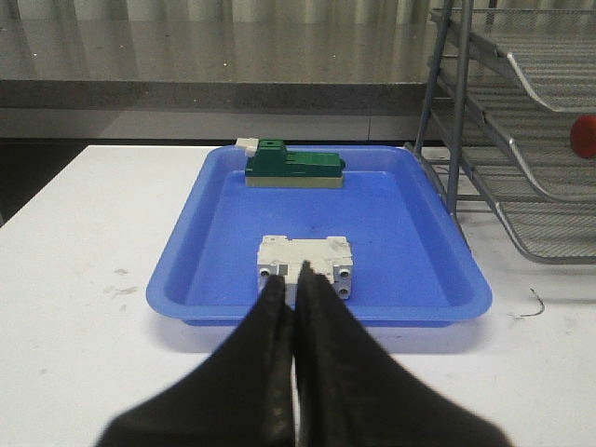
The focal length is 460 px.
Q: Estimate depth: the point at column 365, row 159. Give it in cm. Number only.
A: 59.8
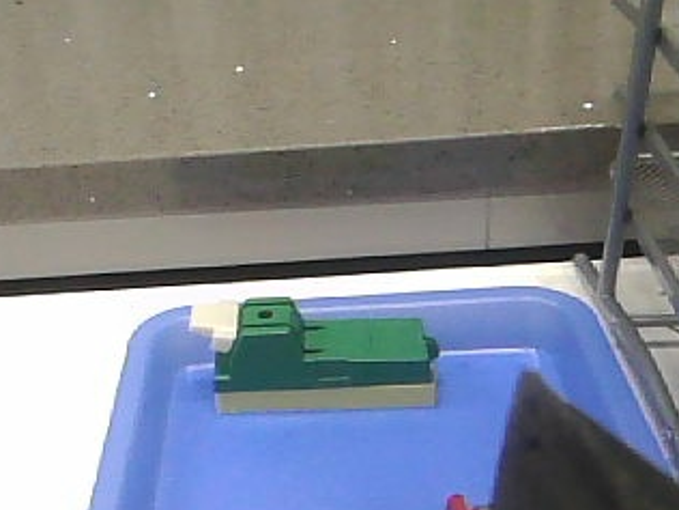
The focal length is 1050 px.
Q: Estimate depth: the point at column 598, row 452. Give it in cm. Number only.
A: 9.6
